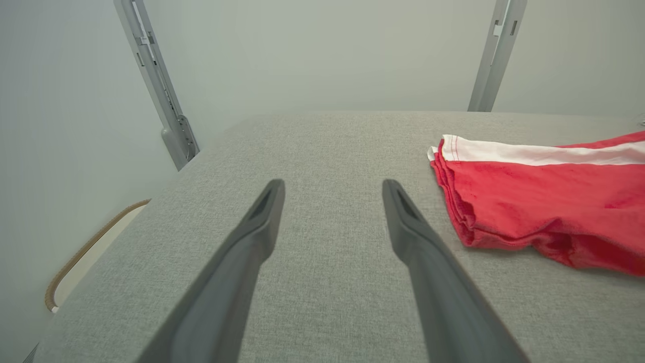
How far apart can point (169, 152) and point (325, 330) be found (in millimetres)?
818

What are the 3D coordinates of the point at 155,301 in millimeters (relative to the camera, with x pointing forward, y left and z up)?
(199, 140, -107)

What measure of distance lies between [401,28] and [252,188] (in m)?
0.608

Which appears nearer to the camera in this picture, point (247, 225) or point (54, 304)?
point (247, 225)

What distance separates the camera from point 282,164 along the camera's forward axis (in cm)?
33.9

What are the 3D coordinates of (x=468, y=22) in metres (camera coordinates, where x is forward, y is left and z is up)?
(0.619, -0.377, 0.391)

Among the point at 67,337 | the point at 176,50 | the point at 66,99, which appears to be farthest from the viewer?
the point at 176,50

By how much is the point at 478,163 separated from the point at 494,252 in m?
0.108

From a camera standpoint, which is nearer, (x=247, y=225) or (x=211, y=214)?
(x=247, y=225)

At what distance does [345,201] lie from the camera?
269 millimetres

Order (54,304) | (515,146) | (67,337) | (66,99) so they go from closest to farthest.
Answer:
(67,337), (515,146), (54,304), (66,99)

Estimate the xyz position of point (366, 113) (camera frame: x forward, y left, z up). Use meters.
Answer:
(0.470, -0.085, 0.115)

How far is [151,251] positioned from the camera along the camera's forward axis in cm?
24.2

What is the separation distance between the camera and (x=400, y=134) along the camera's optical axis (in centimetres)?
38.0

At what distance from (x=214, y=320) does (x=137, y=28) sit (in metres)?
0.877

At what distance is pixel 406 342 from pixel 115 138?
0.738m

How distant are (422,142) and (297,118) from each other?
24.0 cm

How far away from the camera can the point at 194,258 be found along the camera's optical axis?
0.754 ft

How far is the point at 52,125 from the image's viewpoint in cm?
44.1

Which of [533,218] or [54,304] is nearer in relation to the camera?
[533,218]

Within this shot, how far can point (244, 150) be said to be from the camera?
388mm

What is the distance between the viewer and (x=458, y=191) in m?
0.246

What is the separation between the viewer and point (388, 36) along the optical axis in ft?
2.166
